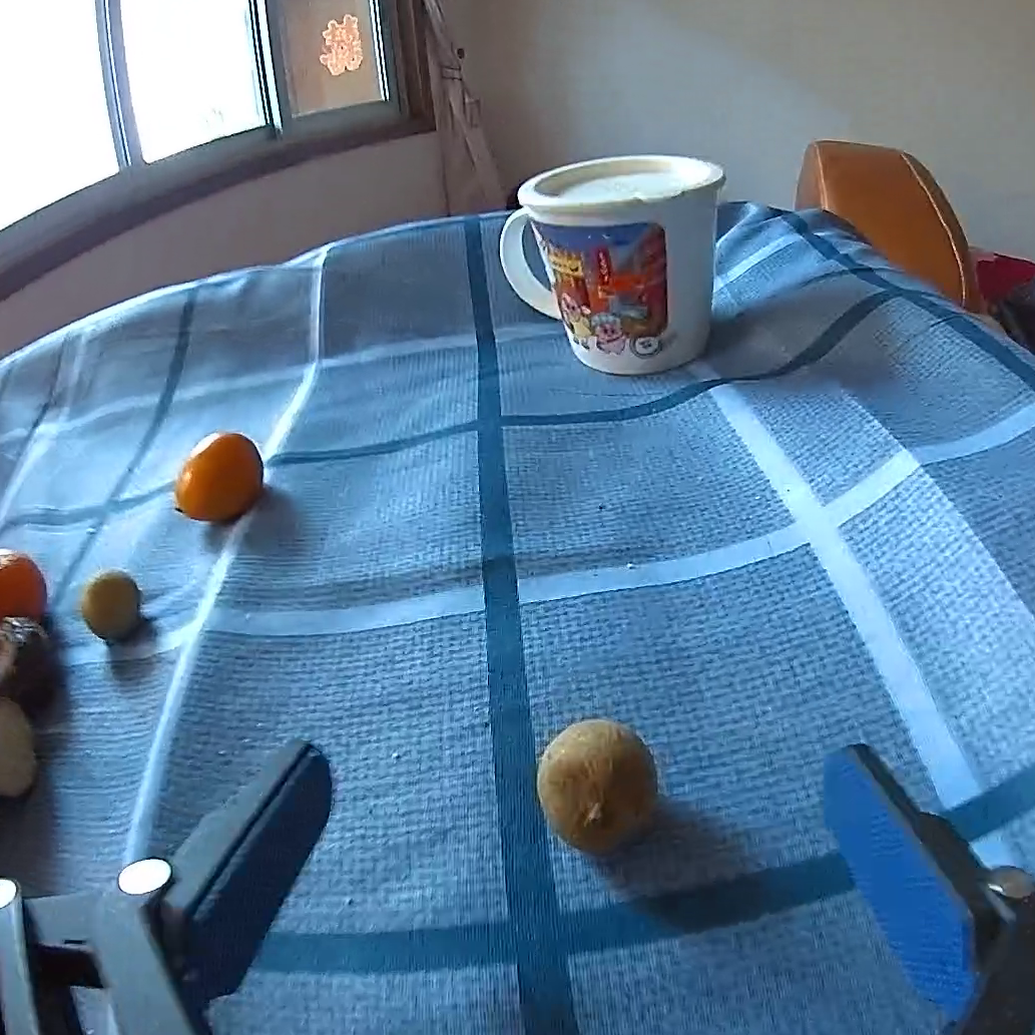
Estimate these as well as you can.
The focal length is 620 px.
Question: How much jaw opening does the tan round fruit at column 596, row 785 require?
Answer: 2.7 centimetres

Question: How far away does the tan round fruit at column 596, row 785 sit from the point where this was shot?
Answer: 12.0 centimetres

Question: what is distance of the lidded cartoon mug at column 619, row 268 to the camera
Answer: 24.8 centimetres

